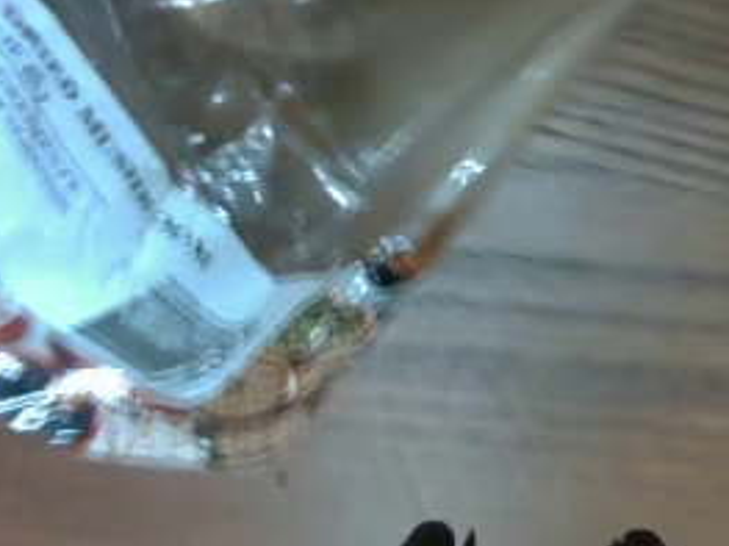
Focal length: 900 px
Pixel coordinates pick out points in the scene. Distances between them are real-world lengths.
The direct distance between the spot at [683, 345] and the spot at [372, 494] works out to 72 mm.
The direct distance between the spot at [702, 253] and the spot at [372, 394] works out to 64 mm.
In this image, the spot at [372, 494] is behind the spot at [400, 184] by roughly 50 mm.
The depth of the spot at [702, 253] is 128 mm.
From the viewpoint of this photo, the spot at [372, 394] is 163 mm away.
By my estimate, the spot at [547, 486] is 170 mm from the camera.
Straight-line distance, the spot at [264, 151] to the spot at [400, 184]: 19 mm.
